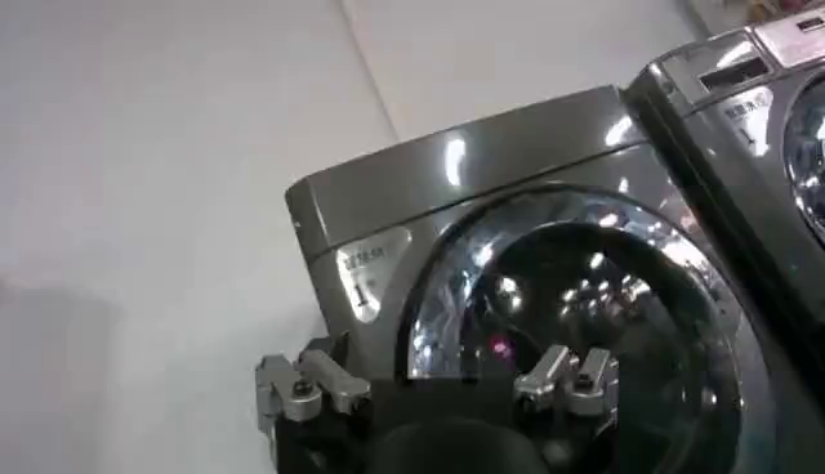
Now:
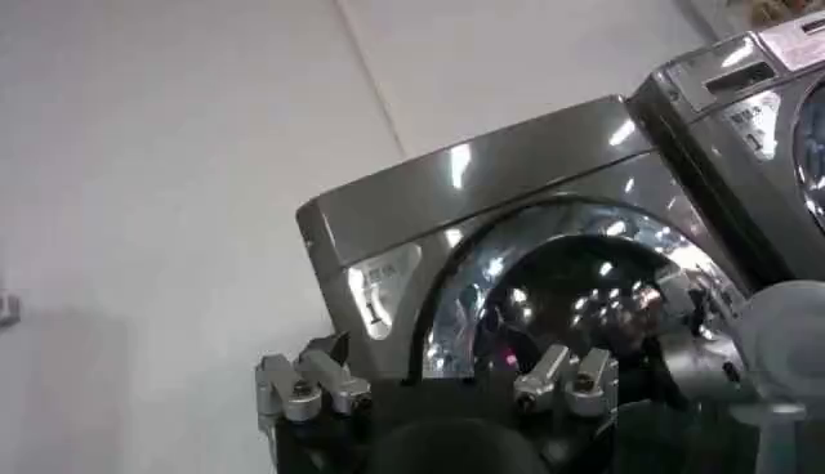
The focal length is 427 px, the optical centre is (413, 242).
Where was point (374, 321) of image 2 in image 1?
[361, 304]
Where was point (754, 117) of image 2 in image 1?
[747, 112]
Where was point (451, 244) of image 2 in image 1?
[441, 229]
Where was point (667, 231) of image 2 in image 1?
[659, 224]
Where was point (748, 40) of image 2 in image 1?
[744, 35]
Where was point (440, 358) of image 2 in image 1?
[427, 346]
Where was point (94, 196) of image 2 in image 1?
[80, 176]
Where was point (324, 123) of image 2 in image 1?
[317, 109]
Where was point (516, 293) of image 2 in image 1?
[505, 280]
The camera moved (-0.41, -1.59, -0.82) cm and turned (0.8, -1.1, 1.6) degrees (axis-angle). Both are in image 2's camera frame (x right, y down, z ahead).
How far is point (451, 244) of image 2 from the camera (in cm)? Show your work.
Same point in image 1: (441, 229)
Lens distortion: small
With the camera's turn undone = (441, 229) rotated by (-0.8, 1.1, -1.6) degrees = (449, 234)
Shift in y = 234 − 244 = -10 px
Pixels from centre = 234 − 242 = -8 px
Depth = (focal length × move down − pixels from centre × move ahead) / shift = (427 × (-1.59) − (-8) × (-0.82)) / (-10) = (-678.93 − 6.56) / (-10) = -685.49 / (-10) = 68.5 cm
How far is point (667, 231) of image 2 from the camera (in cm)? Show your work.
Same point in image 1: (659, 224)
Lens distortion: small
With the camera's turn undone = (659, 224) rotated by (-0.8, 1.1, -1.6) degrees = (669, 223)
Shift in y = 223 − 231 = -8 px, too small to triangulate
Depth ≈ 71.1 cm
